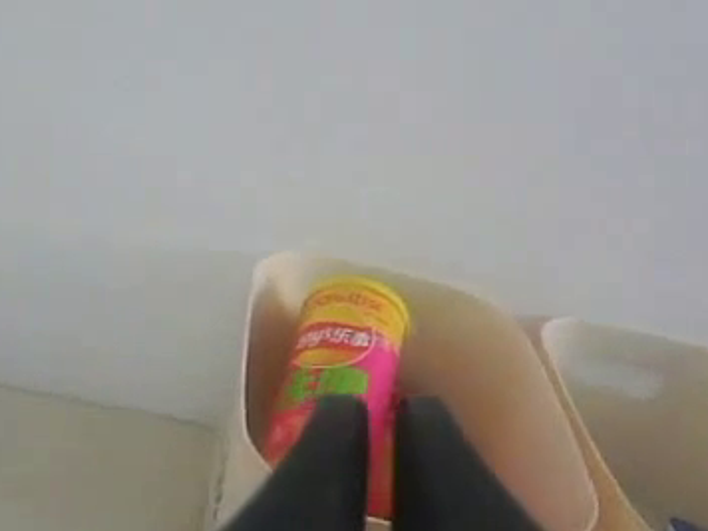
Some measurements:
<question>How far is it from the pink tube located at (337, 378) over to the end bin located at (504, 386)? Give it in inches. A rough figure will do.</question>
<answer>approx. 5 inches</answer>
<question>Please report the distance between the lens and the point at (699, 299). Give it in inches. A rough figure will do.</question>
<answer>approx. 26 inches</answer>
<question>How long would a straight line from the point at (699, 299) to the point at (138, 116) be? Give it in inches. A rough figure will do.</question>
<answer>approx. 15 inches</answer>
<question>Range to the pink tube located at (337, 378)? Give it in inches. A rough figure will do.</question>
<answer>approx. 22 inches</answer>
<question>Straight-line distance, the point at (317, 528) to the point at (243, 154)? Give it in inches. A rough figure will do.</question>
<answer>approx. 20 inches</answer>
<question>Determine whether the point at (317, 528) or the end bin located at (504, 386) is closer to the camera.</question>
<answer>the point at (317, 528)</answer>
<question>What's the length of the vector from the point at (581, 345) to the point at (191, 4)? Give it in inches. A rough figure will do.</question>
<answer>approx. 13 inches</answer>
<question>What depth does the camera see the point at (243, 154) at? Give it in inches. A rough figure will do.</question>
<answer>approx. 23 inches</answer>
